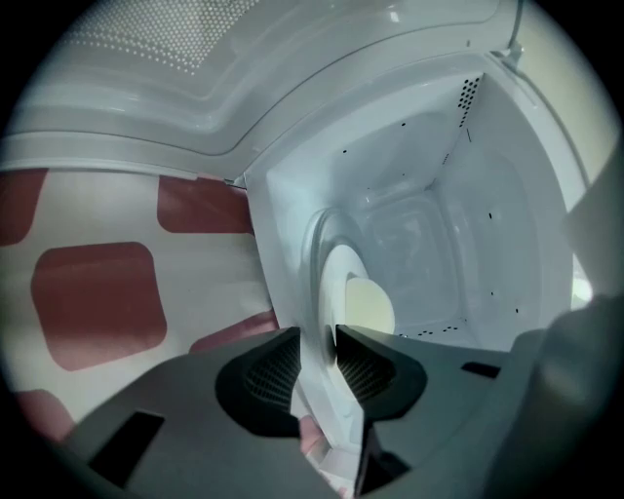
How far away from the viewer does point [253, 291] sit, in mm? It's about 122mm away.
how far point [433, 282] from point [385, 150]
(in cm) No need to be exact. They're about 26cm apart.
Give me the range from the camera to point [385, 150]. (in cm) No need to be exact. Around 14cm.
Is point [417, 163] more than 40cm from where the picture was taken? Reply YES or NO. NO
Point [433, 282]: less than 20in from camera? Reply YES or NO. YES
